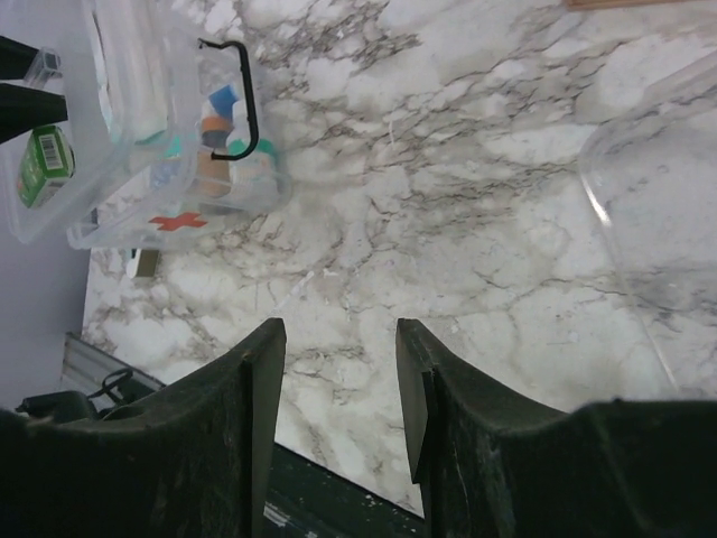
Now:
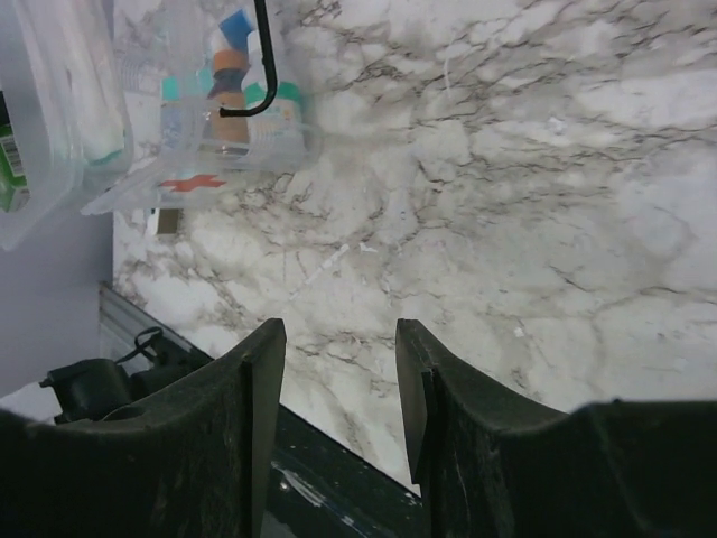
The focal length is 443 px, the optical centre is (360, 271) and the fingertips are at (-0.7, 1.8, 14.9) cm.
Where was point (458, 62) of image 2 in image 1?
[399, 123]
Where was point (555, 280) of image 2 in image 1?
[479, 282]
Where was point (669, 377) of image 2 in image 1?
[566, 348]
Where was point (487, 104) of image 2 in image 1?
[422, 153]
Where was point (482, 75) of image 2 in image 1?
[417, 132]
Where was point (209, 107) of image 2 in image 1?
[203, 151]
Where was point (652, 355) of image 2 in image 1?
[553, 333]
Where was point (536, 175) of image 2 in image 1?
[460, 203]
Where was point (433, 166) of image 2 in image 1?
[382, 202]
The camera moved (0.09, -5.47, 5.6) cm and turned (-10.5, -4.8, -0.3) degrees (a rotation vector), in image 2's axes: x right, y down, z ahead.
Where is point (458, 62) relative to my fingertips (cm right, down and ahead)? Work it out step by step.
Same point in image 1: (399, 123)
Lens distortion: small
Without the rotation = (399, 123) rotated by (10.5, 4.8, 0.3) degrees = (443, 24)
Parallax in y = 24 - 62 = -38 px
Pixels from centre = 24 - 271 = -247 px
Depth = (focal length · move down - pixels from centre · move ahead) / parallax = (443 · (-5.47) - (-247) · 5.6) / (-38) = (-2423.21 - (-1383.2)) / (-38) = -1040.01 / (-38) = 27.4 cm
Right of the camera = (x - centre x) · depth / focal length = (458 - 360) · 27.4 / 443 = 6.1 cm
Down from the camera = (y - centre y) · depth / focal length = (62 - 271) · 27.4 / 443 = -12.9 cm
Offset = (right, down, depth) - fingertips = (6.1, -12.9, 27.4) - (-0.7, 1.8, 14.9) = (6.8, -14.7, 12.5) cm
Between the fingers? no
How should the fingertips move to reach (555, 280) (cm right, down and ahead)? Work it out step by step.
Same point in image 1: (479, 282)
Lens distortion: small
Without the rotation = (479, 282) rotated by (10.5, 4.8, 0.3) degrees = (522, 200)
Parallax in y = 200 - 280 = -80 px
Pixels from centre = 200 - 271 = -71 px
Depth = (focal length · move down - pixels from centre · move ahead) / parallax = (443 · (-5.47) - (-71) · 5.6) / (-80) = (-2423.21 - (-397.6)) / (-80) = -2025.61 / (-80) = 25.3 cm
Right of the camera = (x - centre x) · depth / focal length = (555 - 360) · 25.3 / 443 = 11.1 cm
Down from the camera = (y - centre y) · depth / focal length = (280 - 271) · 25.3 / 443 = 0.5 cm
Offset = (right, down, depth) - fingertips = (11.1, 0.5, 25.3) - (-0.7, 1.8, 14.9) = (11.8, -1.3, 10.4) cm
Between the fingers? no
